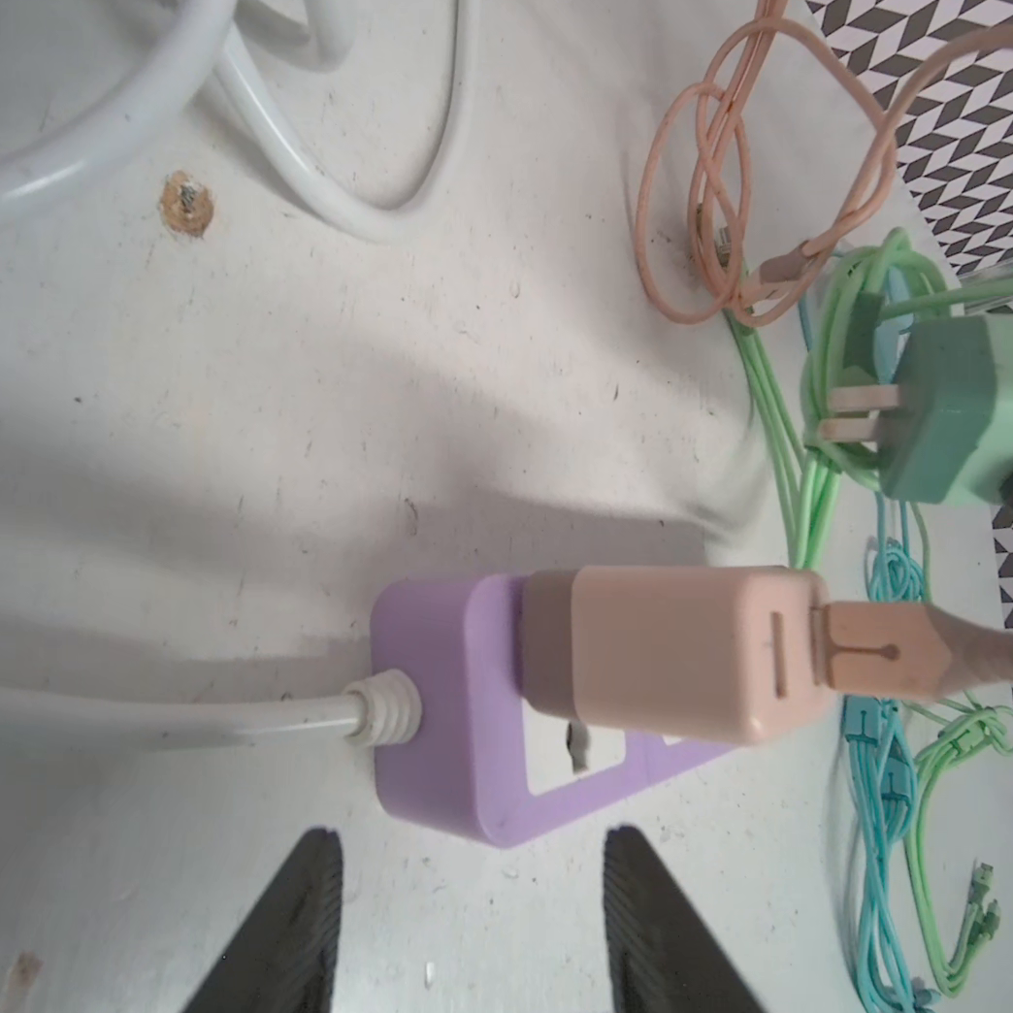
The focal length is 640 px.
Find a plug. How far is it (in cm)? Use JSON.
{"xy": [1005, 389], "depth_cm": 14.3}
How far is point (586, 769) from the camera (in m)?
0.142
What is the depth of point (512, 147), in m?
0.205
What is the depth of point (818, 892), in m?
0.280
